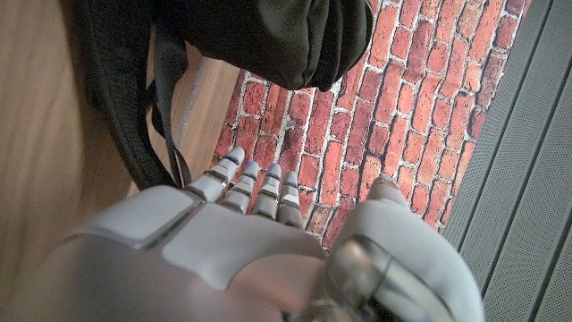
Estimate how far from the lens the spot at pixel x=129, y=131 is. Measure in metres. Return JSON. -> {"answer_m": 0.155}
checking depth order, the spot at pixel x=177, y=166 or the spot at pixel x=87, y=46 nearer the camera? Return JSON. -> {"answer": "spot at pixel x=87, y=46"}
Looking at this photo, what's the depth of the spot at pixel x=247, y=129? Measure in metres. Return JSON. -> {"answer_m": 0.566}
